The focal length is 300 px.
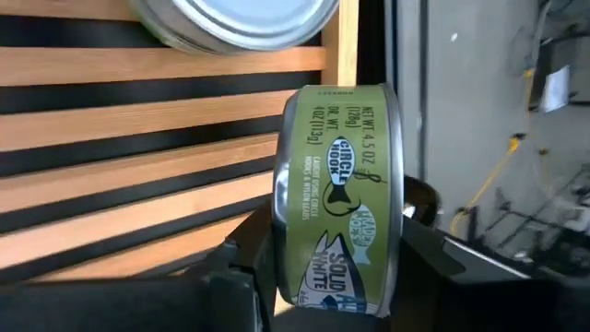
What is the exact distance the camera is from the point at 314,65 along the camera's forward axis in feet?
0.665

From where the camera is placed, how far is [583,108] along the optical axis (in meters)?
2.905

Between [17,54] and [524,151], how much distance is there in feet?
10.189

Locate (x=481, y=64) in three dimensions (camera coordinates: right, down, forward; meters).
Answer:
(1.163, -0.622, 1.829)

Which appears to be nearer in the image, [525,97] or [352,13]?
[352,13]

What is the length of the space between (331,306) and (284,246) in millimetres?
25

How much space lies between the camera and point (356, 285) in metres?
0.084

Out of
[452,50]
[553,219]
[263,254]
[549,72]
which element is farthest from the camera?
[553,219]

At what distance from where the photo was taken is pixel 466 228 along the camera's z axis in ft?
7.295

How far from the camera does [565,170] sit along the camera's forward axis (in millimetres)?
3112

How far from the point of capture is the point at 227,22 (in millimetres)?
100

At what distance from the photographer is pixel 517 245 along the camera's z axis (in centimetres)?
286.7

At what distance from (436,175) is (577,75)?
66.67 inches

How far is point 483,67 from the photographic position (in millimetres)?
1850

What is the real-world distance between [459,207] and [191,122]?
7.571ft

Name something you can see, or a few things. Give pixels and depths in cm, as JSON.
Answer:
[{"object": "green-labelled tin", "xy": [340, 193], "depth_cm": 8.2}]

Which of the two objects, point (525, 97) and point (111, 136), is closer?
point (111, 136)

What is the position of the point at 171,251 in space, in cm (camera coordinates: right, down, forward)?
(-7.5, 5.3, 18.3)
